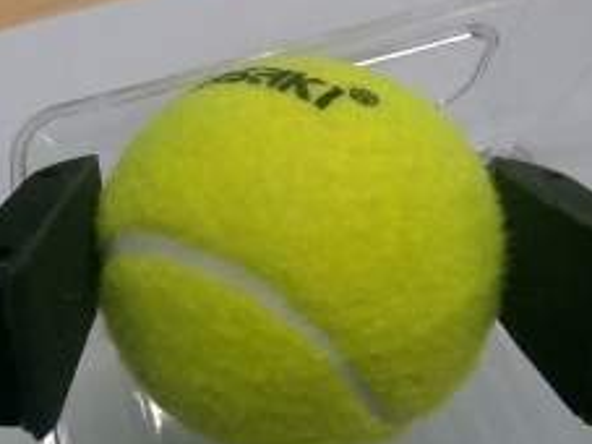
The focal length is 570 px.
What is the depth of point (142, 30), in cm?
23.6
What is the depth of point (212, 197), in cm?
8.0
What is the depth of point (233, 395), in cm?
8.4
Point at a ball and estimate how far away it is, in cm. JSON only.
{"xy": [301, 254], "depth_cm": 7.6}
